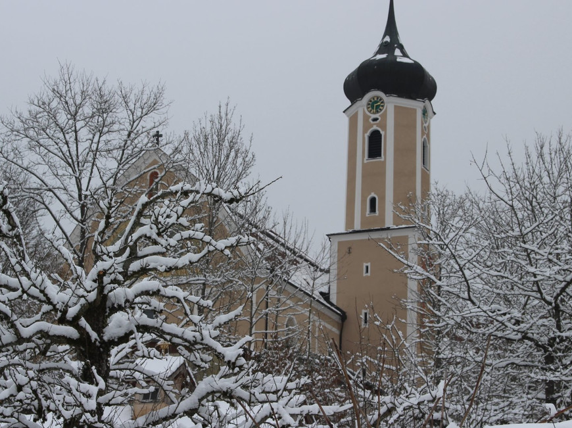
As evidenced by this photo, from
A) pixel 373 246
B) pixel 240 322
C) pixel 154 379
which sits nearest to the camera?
pixel 154 379

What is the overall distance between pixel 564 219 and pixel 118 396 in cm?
723

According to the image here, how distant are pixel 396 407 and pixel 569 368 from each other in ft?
14.1

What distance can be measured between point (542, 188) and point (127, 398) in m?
8.74

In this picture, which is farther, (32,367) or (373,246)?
(373,246)

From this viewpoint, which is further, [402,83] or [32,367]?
[402,83]

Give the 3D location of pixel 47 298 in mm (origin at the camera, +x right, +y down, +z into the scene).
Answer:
(-2311, 814, 7112)

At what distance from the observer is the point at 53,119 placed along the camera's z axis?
1884 centimetres

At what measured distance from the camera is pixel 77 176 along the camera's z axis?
58.9 feet

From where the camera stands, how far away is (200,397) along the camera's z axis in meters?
7.01

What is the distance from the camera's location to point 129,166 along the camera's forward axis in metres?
18.6

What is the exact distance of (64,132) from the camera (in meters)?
18.9

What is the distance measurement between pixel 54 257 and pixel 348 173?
55.5 ft

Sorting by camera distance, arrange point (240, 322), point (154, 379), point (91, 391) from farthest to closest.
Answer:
point (240, 322)
point (154, 379)
point (91, 391)

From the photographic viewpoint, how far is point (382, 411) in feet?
19.4

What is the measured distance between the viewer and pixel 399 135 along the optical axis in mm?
33218

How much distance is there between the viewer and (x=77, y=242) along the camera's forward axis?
21538mm

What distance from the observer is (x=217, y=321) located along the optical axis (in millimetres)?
8045

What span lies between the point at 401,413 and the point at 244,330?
65.2 ft

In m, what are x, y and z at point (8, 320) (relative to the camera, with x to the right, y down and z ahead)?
(-2.61, 1.00, 6.91)

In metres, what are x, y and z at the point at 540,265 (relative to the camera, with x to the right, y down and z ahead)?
(3.78, 0.77, 10.97)

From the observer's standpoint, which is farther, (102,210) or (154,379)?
(102,210)

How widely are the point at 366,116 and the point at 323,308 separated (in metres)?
9.47
